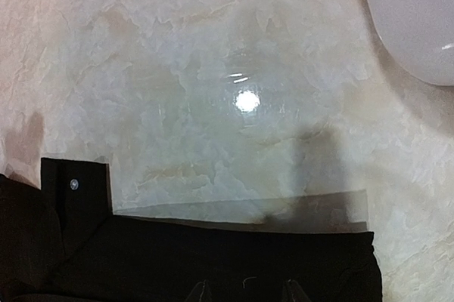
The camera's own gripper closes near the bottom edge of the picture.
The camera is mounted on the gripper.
Along the tool axis, the black garment located at <89, 274> sits beyond the tool tip by 112 millimeters.
The side offset from the fingertips to the black garment located at <89, 274> works out to 187 millimeters left.
